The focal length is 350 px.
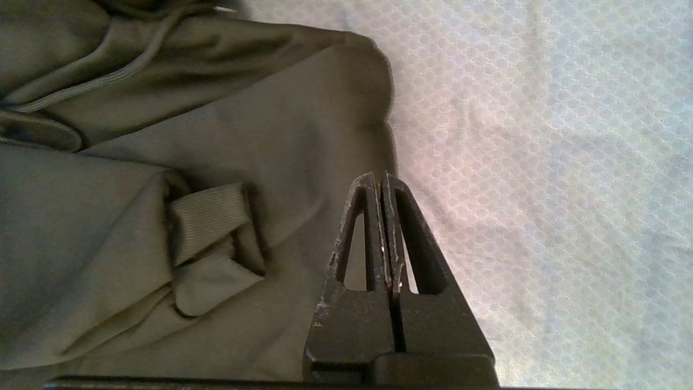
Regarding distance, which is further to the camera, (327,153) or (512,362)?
(512,362)

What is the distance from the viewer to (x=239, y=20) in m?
0.207

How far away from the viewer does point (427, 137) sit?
0.776 ft

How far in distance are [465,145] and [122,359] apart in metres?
0.280

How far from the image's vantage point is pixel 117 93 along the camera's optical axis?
22.6cm

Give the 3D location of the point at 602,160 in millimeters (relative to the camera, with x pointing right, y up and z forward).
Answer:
(165, 23, 225)

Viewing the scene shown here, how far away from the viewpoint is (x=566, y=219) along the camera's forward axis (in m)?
0.231

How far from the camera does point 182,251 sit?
21.1 cm

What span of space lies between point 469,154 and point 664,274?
0.490ft

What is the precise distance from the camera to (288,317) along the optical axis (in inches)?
9.07

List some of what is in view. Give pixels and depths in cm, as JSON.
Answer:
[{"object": "ribbed cuff", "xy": [208, 222], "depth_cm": 21.4}]

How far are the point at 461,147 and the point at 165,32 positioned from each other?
0.624ft

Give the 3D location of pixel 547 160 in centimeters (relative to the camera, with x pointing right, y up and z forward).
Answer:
(13.1, 2.4, 22.9)

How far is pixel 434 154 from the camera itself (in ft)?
0.778

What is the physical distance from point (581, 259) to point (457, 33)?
0.562 ft

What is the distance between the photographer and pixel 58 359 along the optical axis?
0.727ft
